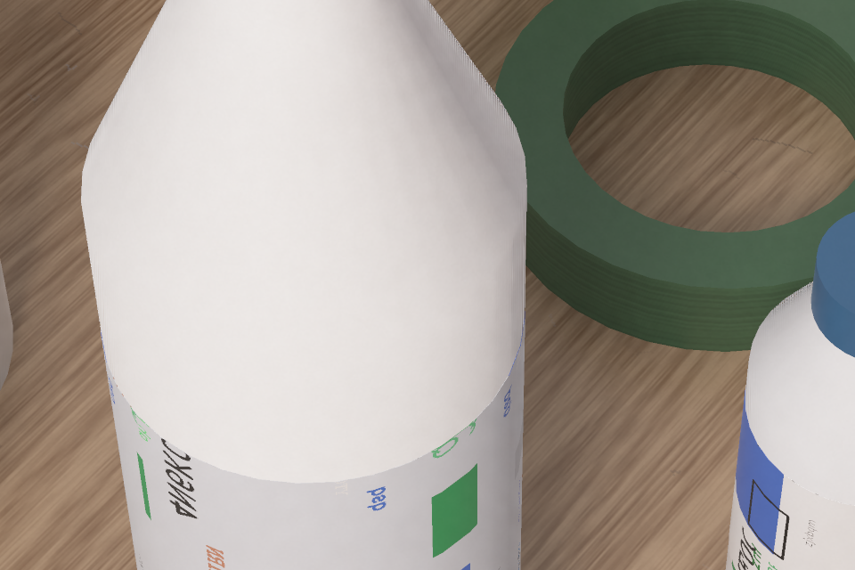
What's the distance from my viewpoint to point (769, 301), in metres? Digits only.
0.726

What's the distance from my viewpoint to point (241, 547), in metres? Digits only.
0.554

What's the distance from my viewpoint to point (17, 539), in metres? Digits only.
0.709

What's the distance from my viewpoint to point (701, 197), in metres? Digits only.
0.770

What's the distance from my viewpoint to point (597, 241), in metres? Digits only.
0.731

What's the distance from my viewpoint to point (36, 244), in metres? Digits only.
0.763

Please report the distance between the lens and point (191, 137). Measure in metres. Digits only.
0.494

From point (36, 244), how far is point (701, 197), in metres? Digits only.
0.164

